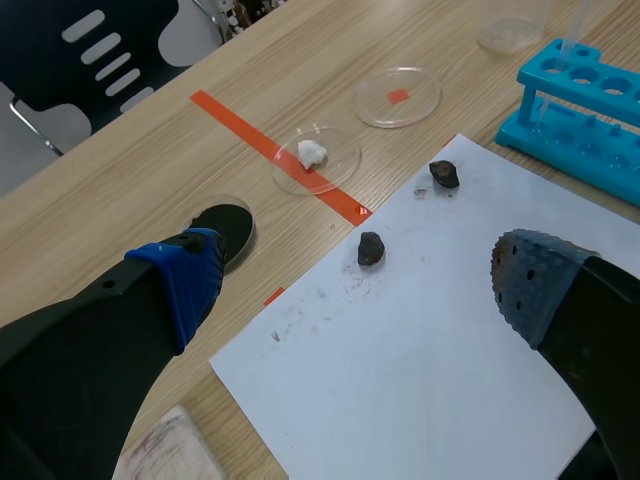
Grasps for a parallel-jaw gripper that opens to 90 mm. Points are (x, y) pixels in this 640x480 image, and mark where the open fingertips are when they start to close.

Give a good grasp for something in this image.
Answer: [[290, 165], [336, 149]]

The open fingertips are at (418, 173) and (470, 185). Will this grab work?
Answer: Yes

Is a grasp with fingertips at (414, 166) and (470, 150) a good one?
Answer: No

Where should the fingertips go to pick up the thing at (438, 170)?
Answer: [[436, 157], [450, 202]]

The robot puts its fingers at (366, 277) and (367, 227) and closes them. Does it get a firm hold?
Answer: Yes

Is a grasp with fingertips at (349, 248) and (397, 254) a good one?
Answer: Yes

